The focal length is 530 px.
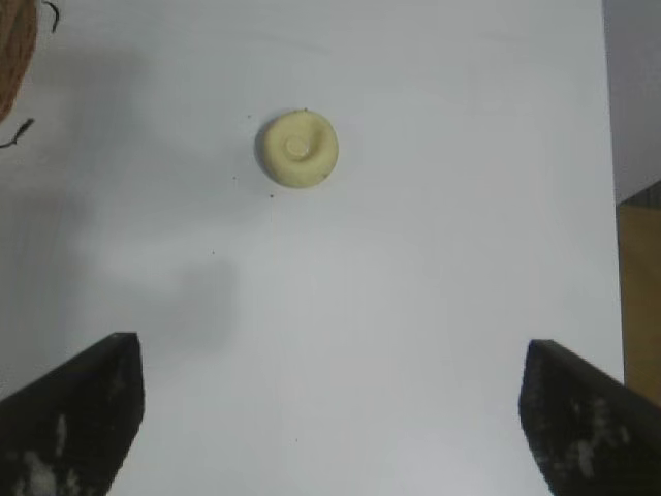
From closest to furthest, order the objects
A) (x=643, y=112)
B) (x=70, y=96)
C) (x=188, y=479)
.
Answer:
(x=188, y=479) < (x=70, y=96) < (x=643, y=112)

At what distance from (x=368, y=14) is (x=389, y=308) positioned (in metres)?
0.289

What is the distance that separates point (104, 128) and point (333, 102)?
0.194 m

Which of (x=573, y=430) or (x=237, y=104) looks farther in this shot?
(x=237, y=104)

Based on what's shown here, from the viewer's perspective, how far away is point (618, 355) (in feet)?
1.343

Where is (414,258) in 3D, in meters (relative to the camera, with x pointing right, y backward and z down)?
(0.065, -0.425, 0.018)

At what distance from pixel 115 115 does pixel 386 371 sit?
30.6 cm

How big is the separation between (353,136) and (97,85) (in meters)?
0.223

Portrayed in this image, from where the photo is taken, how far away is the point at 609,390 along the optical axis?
0.313 ft

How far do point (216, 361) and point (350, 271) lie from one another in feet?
0.396

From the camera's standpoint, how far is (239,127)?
1.490 ft

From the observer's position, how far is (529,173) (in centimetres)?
46.5

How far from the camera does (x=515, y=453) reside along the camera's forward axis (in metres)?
0.377

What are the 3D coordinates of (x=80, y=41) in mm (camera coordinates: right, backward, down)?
(-223, -471, -171)

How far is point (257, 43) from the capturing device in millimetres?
487

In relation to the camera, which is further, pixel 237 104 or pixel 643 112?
pixel 643 112

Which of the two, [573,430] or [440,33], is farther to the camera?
[440,33]

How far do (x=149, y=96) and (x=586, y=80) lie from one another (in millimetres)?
403

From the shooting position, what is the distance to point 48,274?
1.291ft

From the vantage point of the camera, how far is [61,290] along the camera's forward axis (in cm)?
39.0

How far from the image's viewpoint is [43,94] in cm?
44.9

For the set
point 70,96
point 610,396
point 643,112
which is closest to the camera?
point 610,396

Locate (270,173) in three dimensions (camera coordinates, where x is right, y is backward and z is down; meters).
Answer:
(-0.053, -0.441, -0.053)
